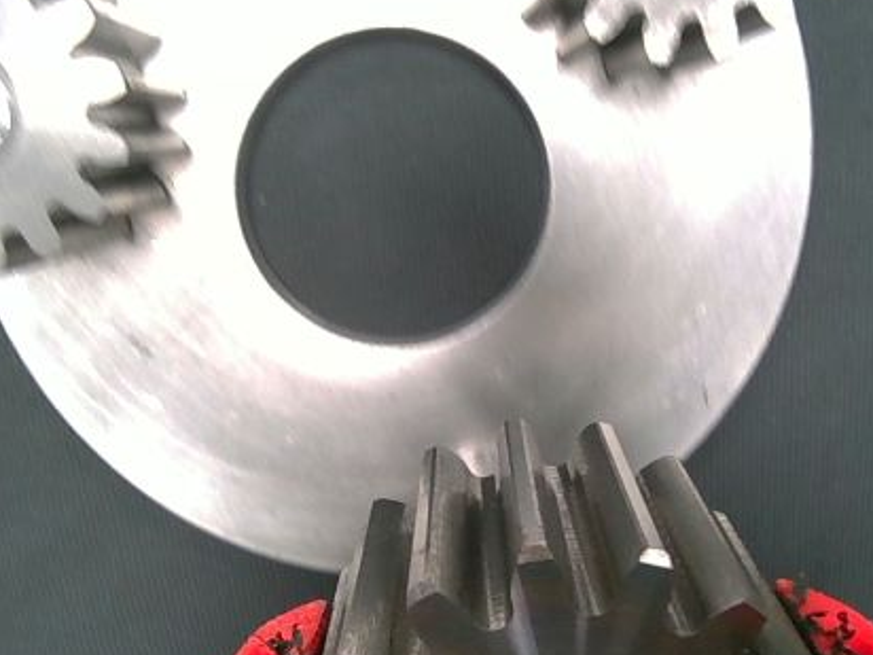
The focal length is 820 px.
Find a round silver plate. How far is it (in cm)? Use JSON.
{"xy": [261, 420], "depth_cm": 13.9}
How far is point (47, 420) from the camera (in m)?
0.143
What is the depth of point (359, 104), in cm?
13.1
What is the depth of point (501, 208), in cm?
13.7
